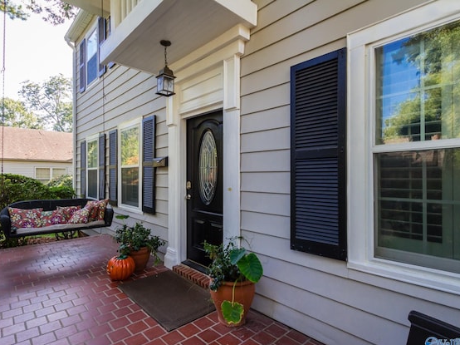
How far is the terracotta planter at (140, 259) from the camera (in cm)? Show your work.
Edges: (141, 247), (140, 271)
Actual size ≈ 31.4 cm
Size in pixels = √((141 - 140)² + (271 - 247)²) = 24 px
Focal length ≈ 250 px
Distance from the camera = focal length × actual size / size in pixels = 250 × 31.4 / 24 = 327.1 cm
